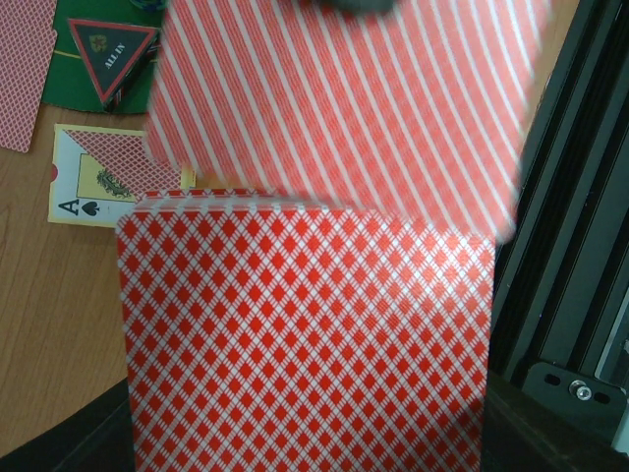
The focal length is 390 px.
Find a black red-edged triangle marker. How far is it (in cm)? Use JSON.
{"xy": [110, 58], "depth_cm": 25.4}
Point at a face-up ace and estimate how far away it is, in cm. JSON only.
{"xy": [87, 192], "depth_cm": 24.8}
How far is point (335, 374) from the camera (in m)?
0.066
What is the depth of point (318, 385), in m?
0.066
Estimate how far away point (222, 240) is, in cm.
6.1
